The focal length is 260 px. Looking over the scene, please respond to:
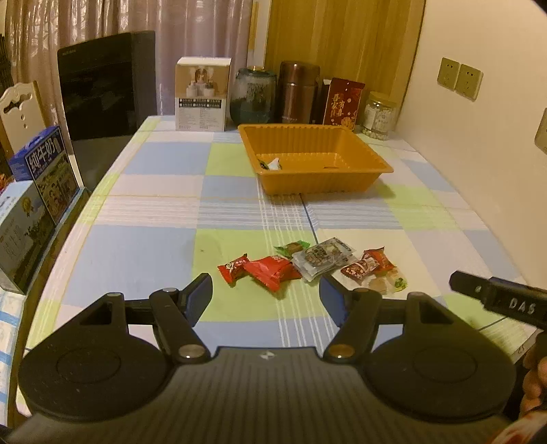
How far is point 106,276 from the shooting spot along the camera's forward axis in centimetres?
28.0

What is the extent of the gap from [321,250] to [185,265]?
181 mm

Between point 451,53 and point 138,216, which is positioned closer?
point 138,216

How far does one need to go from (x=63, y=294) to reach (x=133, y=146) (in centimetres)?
41.6

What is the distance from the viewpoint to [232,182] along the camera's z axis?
475mm

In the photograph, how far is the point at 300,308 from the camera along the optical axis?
0.953 ft

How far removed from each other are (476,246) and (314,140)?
17.82 inches

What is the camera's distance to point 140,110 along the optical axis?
2.485 ft

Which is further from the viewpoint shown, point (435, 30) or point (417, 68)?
point (417, 68)

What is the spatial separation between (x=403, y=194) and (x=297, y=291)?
36.7 cm

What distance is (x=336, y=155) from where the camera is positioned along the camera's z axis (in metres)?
0.610

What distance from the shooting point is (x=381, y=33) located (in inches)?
23.53

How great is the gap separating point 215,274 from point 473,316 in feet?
1.303

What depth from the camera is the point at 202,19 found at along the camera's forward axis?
1.130 meters

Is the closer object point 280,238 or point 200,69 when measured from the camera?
point 280,238

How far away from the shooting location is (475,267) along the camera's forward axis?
35.5 cm

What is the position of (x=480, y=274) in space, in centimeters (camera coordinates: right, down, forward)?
(39.9, 10.9, 34.1)

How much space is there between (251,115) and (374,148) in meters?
0.365

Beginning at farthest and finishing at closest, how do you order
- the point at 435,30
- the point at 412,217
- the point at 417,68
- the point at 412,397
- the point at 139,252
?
the point at 417,68 → the point at 435,30 → the point at 412,217 → the point at 139,252 → the point at 412,397

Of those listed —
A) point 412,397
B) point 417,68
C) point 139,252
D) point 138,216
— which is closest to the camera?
point 412,397

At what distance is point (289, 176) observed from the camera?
0.417 metres

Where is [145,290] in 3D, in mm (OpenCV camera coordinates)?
(-148, 91, 279)

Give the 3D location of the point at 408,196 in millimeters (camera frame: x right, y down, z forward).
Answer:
(317, -44, 509)
